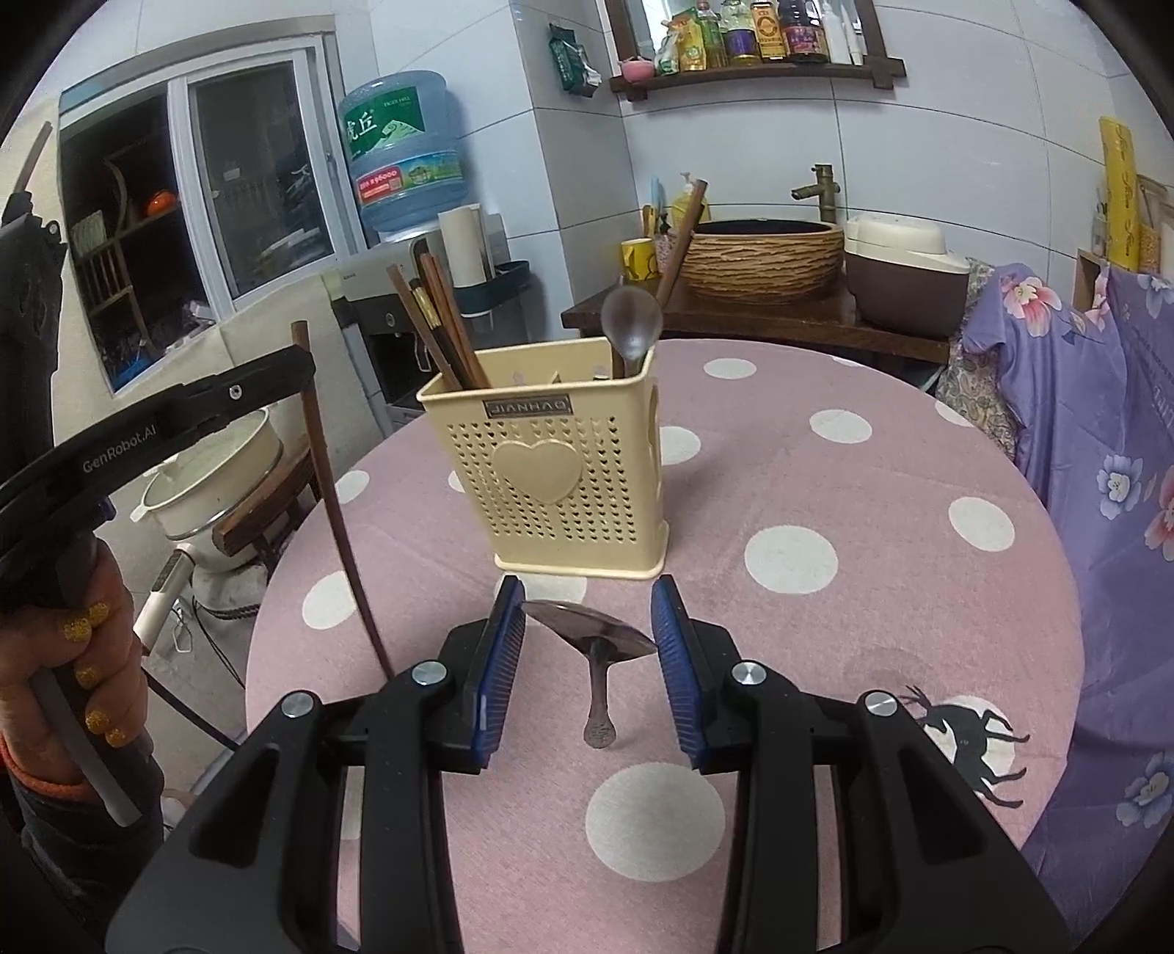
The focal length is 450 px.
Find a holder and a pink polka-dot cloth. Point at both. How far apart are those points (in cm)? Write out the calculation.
Holder: pixel (557, 470), depth ~ 27.1 cm
Pink polka-dot cloth: pixel (807, 514), depth ~ 33.5 cm
Offset in the image plane ~ 19.9 cm
Depth offset = 33.5 - 27.1 = 6.4 cm
Total distance = sqrt(offset in the image plane**2 + depth offset**2) = sqrt(19.9**2 + 6.4**2) = 20.9 cm
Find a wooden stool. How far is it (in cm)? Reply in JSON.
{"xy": [264, 504], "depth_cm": 49.2}
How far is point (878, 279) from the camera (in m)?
0.559
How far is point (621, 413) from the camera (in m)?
0.237
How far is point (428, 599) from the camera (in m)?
0.334
